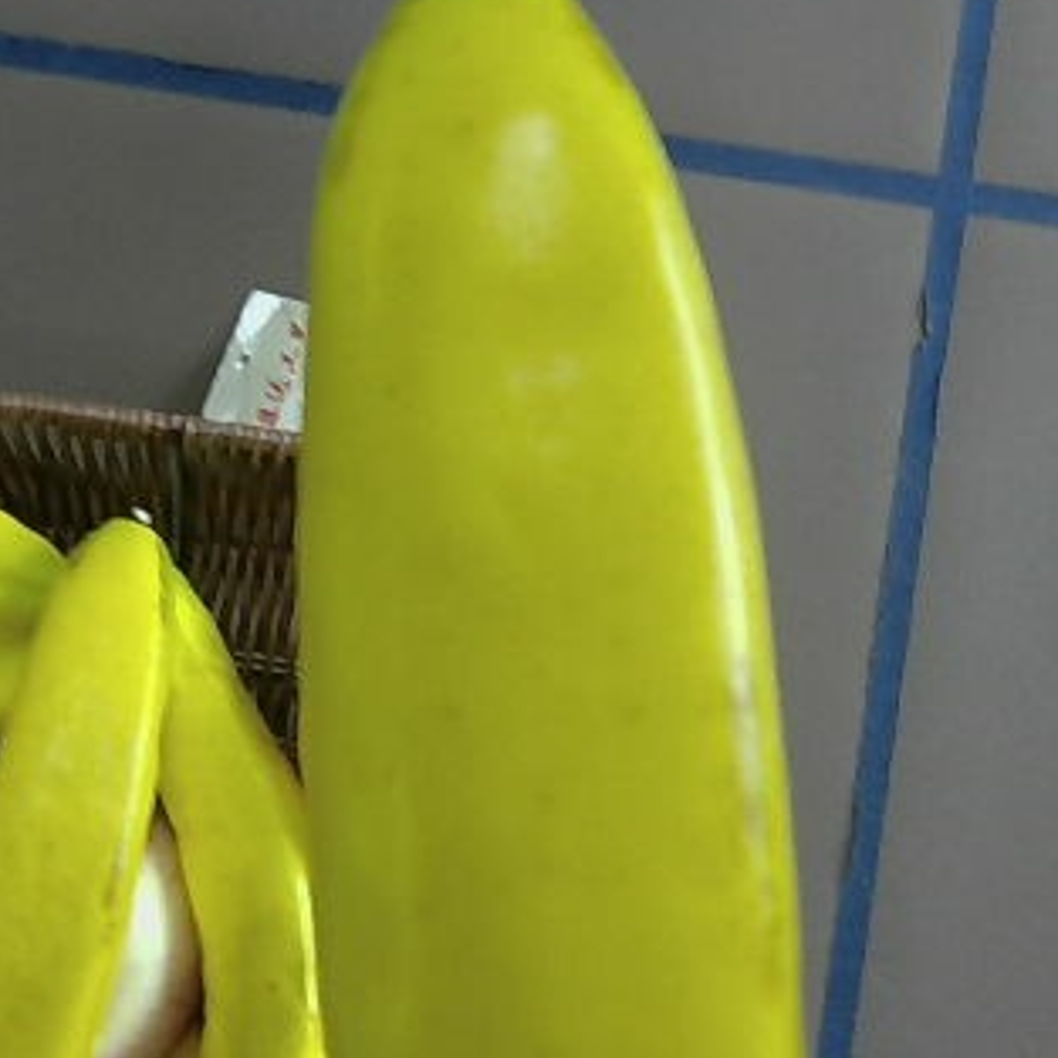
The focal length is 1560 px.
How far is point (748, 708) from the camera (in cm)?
13.0
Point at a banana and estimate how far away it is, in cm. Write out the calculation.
Pixel: (542, 762)
Opposite edges: (303, 594), (761, 552)
Size in the image = sqrt((761 - 303)**2 + (594 - 552)**2) = 460 px
True size ~ 4.0 cm
Depth = focal length * true size / size in the image = 1560 * 4.0 / 460 = 13.6 cm
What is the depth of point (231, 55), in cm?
46.9
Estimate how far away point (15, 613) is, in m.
0.40
